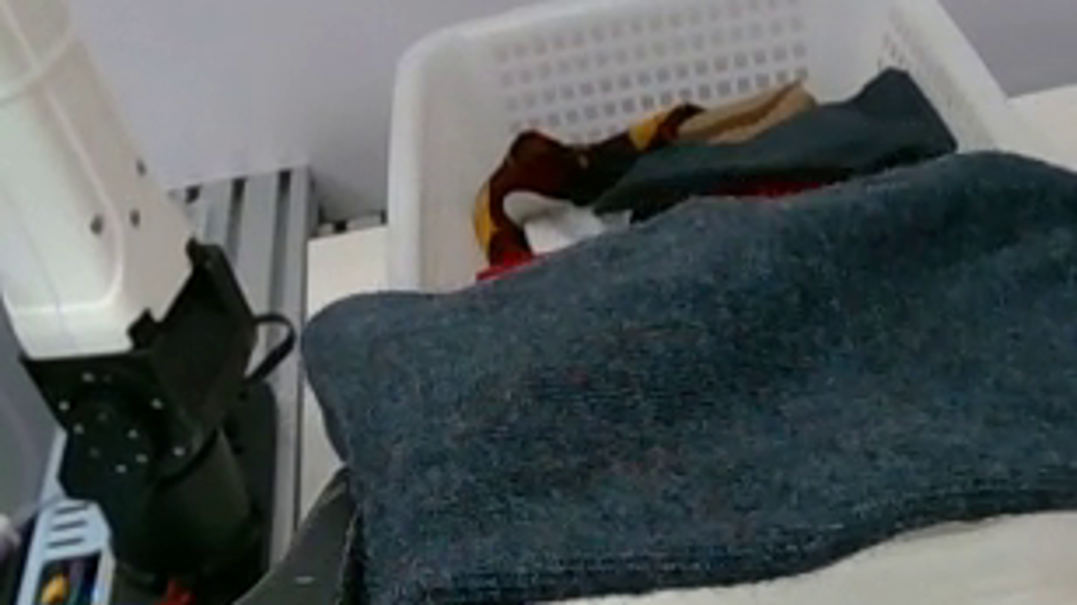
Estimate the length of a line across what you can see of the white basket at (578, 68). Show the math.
Real size ≈ 27.2 cm
Edge pixels: (391, 172), (957, 30)
Apparent size = √((957 − 391)² + (172 − 30)²) = 584 px
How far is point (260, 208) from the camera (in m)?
0.839
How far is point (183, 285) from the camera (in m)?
0.523
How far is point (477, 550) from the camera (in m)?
0.112
